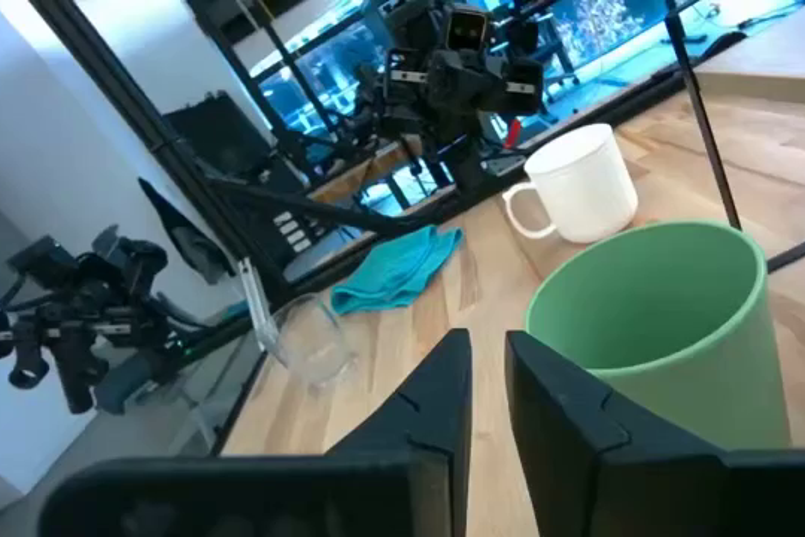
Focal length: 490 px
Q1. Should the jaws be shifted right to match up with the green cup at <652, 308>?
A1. yes

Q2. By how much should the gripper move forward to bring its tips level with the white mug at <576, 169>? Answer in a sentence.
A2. The along-axis distance from the fingertips to the white mug at <576, 169> works out to 13 inches.

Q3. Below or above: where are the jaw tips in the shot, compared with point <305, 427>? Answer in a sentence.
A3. In the shot, the jaw tips are above point <305, 427>.

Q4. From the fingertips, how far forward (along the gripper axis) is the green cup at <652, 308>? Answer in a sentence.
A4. Depth-wise, along the approach, the green cup at <652, 308> lies in front of the fingers by 4 inches.

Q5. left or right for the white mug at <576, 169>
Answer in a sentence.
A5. To reach the white mug at <576, 169>, the hand has to go right.

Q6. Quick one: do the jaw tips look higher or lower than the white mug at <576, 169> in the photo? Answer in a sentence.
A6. The jaw tips are lower in the photo.

